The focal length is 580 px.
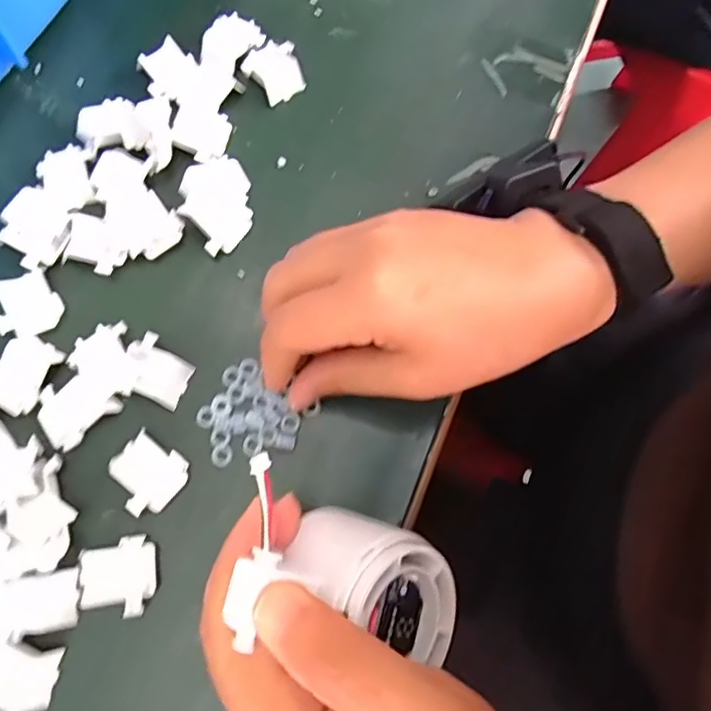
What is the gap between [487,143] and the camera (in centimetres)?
31.7

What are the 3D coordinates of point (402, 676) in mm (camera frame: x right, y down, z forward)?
(13, 93, 177)

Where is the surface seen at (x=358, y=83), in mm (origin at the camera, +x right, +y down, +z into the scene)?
(1, -156, 325)

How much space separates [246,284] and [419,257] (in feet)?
0.370

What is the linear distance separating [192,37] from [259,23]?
0.039 metres

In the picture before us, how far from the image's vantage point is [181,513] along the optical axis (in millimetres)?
266

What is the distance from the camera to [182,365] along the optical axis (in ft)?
0.889

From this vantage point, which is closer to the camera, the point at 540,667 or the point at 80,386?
the point at 80,386

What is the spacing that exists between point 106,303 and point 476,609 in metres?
0.310

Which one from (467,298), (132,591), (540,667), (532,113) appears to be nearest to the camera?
(467,298)

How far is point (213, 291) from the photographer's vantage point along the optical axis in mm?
291

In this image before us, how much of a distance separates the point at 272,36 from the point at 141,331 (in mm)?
186

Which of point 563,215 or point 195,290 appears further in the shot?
point 195,290

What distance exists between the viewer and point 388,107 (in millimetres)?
322

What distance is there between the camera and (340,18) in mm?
336

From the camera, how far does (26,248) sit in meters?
0.281

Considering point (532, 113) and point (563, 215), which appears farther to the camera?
point (532, 113)

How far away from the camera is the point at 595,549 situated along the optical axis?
417 millimetres

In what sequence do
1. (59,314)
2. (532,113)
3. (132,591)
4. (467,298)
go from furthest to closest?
(532,113) > (59,314) > (132,591) > (467,298)

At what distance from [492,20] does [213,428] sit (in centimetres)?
28.6

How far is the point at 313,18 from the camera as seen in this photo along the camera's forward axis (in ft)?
1.094

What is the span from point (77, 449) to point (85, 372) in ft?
0.117

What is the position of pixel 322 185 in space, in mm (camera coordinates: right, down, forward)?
(-18, -93, 312)
